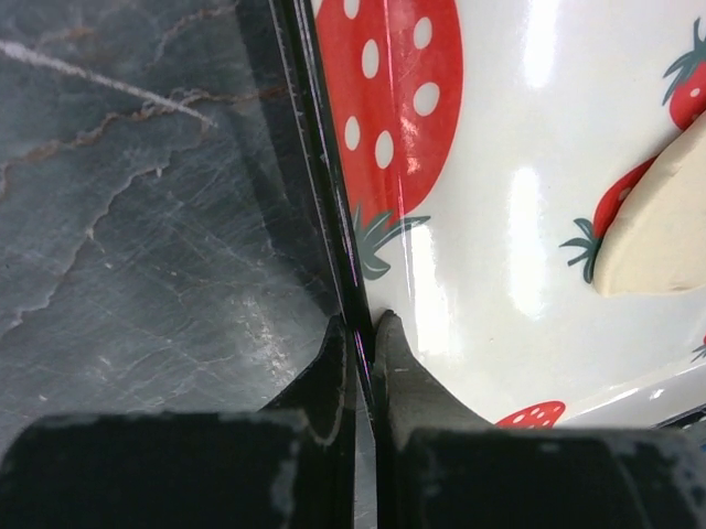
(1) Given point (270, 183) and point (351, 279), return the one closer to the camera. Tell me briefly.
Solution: Should be point (270, 183).
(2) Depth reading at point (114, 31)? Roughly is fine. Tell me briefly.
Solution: Its depth is about 4 in.
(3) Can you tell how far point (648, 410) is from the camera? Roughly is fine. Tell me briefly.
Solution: Point (648, 410) sits about 11 in away.
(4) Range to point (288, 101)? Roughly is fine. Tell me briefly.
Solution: About 4 in from the camera.
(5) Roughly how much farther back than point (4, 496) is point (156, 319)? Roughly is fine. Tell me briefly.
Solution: Point (156, 319) is 4 in farther back.
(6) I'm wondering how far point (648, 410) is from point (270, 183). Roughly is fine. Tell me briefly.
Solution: About 11 in, straight-line.
